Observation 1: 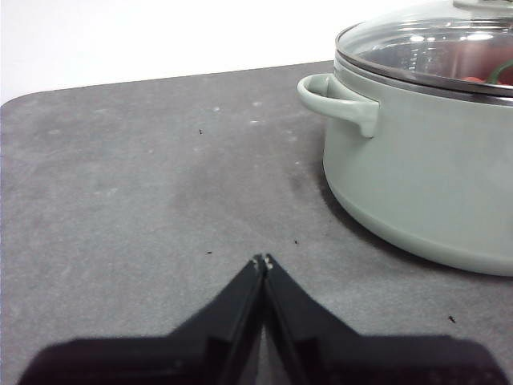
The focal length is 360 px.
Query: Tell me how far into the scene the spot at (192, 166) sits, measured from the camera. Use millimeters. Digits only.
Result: 427
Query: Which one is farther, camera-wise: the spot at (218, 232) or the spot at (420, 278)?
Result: spot at (218, 232)
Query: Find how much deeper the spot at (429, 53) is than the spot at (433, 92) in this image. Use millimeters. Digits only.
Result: 150
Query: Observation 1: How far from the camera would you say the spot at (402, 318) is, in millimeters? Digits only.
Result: 243
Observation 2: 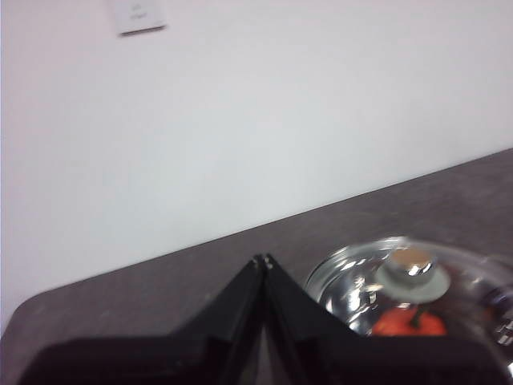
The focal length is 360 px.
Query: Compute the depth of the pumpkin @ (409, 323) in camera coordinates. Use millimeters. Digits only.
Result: 425
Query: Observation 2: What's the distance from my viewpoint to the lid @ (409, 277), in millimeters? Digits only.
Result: 361
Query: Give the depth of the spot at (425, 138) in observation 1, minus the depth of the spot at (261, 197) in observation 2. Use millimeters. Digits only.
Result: -642
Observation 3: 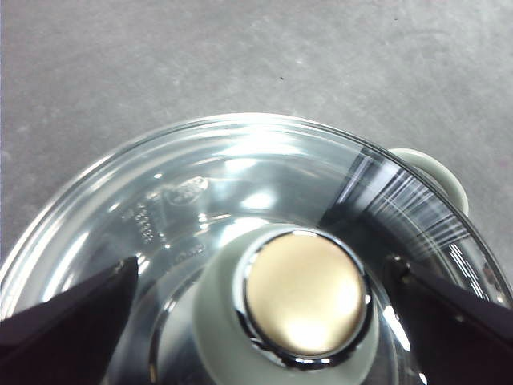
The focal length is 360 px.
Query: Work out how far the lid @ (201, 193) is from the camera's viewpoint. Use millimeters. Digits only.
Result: 229
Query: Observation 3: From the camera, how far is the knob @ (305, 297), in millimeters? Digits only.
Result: 119
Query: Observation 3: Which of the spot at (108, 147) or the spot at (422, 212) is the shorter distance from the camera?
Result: spot at (422, 212)
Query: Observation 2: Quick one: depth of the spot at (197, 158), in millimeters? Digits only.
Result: 776
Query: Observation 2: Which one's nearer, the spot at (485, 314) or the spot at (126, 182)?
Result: spot at (485, 314)
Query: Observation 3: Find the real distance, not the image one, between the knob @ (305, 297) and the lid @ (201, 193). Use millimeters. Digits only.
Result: 126
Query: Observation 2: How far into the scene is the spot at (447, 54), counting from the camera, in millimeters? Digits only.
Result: 871
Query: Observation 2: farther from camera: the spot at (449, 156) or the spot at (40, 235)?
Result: spot at (449, 156)
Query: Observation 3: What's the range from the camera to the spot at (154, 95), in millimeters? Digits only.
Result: 403
